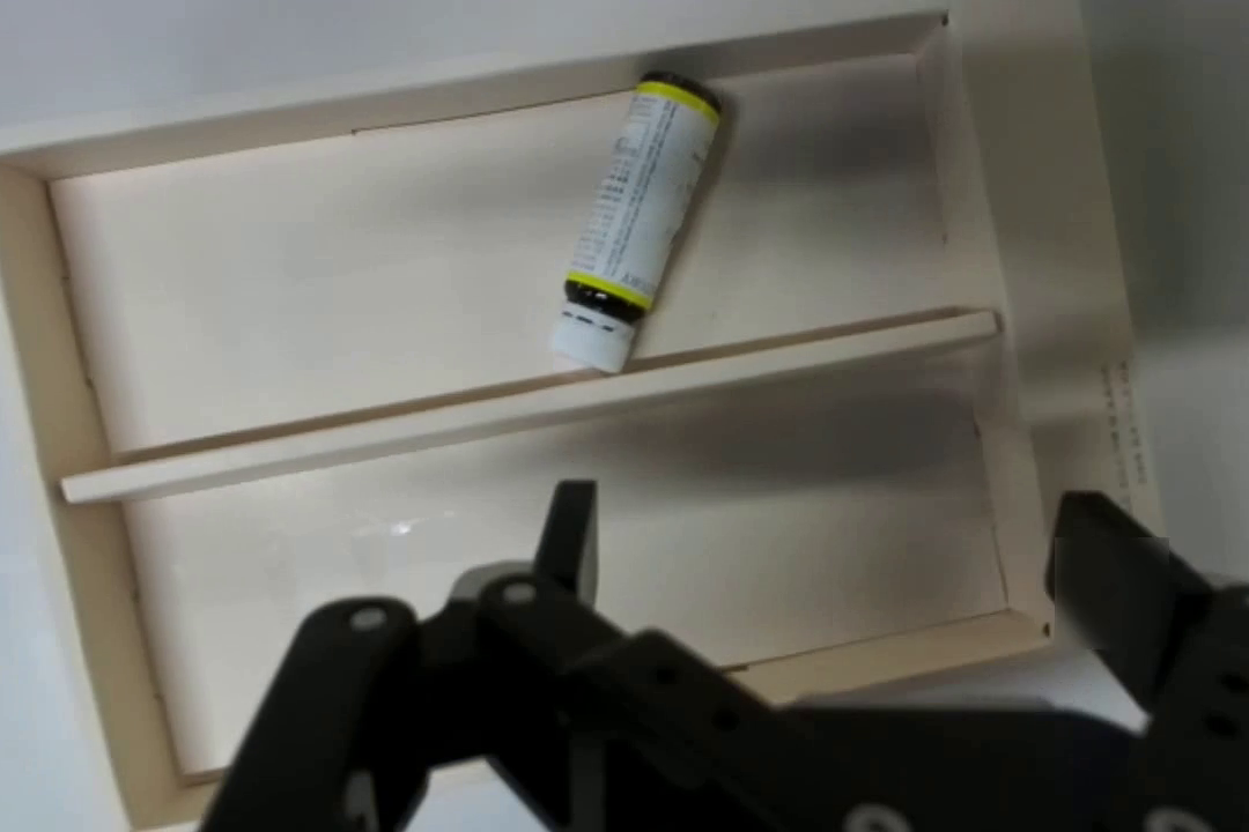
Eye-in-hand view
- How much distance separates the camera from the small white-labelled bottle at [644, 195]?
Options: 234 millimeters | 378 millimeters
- 234 millimeters
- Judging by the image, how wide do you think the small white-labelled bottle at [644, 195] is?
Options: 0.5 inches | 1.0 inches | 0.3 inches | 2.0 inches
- 1.0 inches
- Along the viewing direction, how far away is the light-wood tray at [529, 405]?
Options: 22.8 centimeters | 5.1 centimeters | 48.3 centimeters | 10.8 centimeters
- 22.8 centimeters
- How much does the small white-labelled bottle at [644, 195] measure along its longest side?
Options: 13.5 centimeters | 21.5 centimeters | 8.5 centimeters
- 8.5 centimeters
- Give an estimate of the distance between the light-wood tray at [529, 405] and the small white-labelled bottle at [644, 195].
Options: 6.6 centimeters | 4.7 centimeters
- 6.6 centimeters
